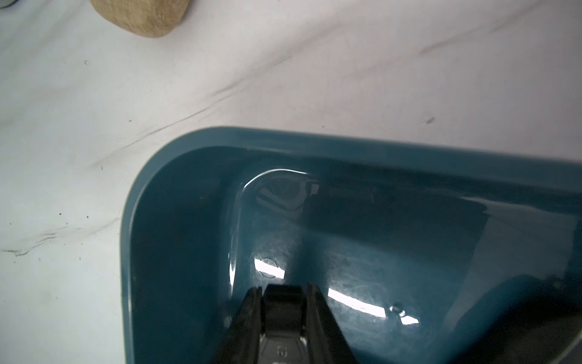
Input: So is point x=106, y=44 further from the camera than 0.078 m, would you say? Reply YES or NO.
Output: YES.
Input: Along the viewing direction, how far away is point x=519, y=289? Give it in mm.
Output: 98 mm.
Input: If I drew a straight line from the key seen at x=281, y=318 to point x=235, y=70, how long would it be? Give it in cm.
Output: 12.7 cm.
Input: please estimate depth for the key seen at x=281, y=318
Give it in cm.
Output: 8.9 cm.
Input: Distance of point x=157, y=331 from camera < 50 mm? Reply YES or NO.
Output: NO.
